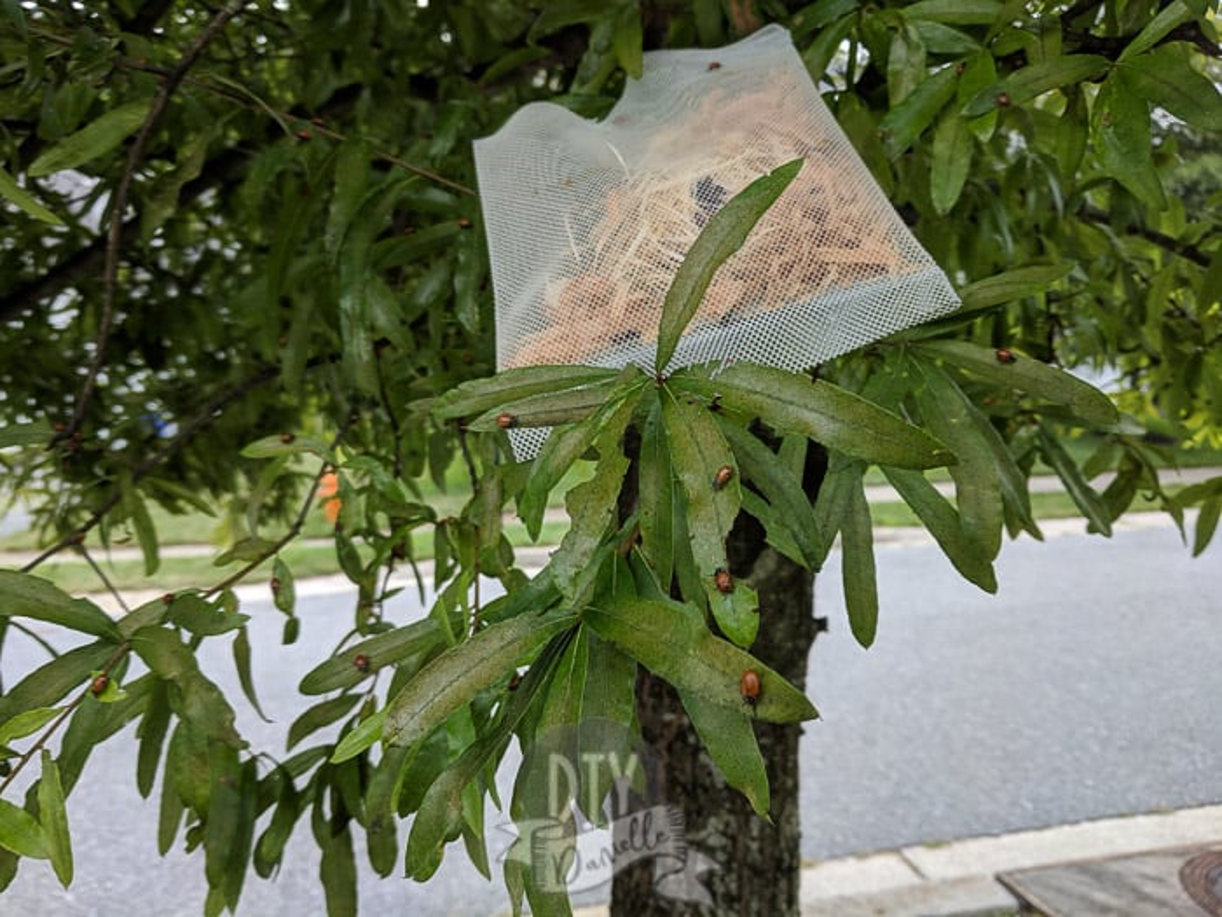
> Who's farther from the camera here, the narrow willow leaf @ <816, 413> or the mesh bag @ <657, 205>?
The mesh bag, I'd say.
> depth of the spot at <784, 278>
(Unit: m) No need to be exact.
Around 0.49 m.
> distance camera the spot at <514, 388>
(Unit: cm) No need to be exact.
The spot at <514, 388> sits about 46 cm away.
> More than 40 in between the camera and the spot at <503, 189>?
Nope
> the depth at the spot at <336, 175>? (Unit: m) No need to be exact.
I'd say 0.65 m.
